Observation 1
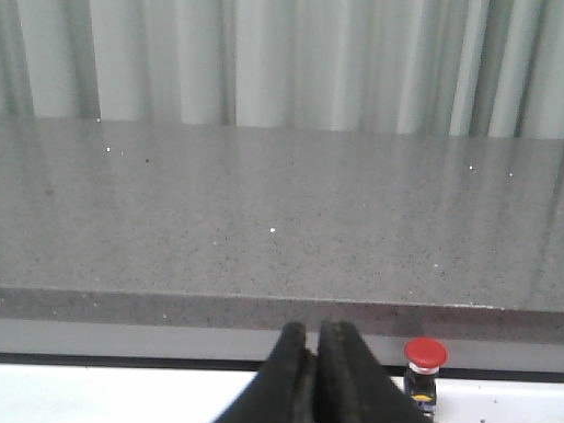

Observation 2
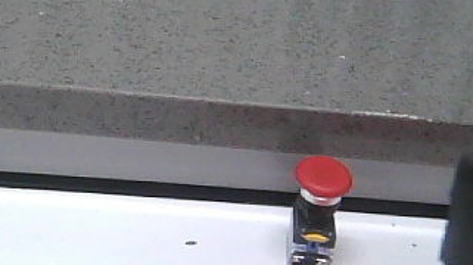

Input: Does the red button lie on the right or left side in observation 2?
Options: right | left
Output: right
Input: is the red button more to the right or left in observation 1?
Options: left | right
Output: right
